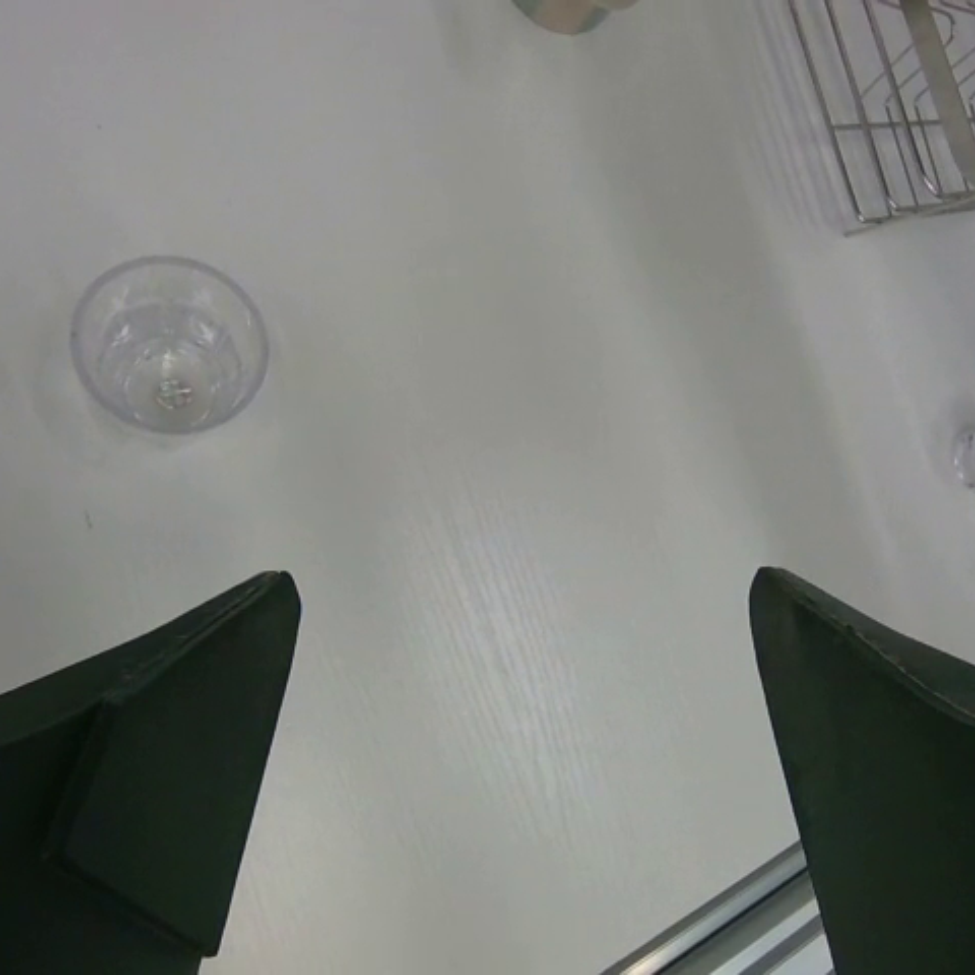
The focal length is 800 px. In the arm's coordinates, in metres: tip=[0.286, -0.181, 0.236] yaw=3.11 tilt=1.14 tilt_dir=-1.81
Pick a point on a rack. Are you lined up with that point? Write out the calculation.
Rack: pixel (955, 102)
Going straight down, the gripper lands at: (318, 635)
Error right in the picture ≈ 0.295 m
Error up in the picture ≈ 0.278 m
Picture right, in the arm's axes = (cos(yaw), sin(yaw)) = (cos(3.11), sin(3.11)) = (-1.000, 0.032)
Picture up, in the arm's axes = (-sin(yaw), cos(yaw)) = (-0.032, -1.000)
Move = error right × picture right + error up × picture up = 0.295 × (-1.000, 0.032) + 0.278 × (-0.032, -1.000) = (-0.304, -0.269) m
New position = tip + move = (0.286, -0.181) + (-0.304, -0.269) = (-0.018, -0.450) m
Distance to move = √((-0.304)² + (-0.269)²) = 0.406 m
Lined up (within 0.02 m)? 0.406 ≥ 0.02, so no
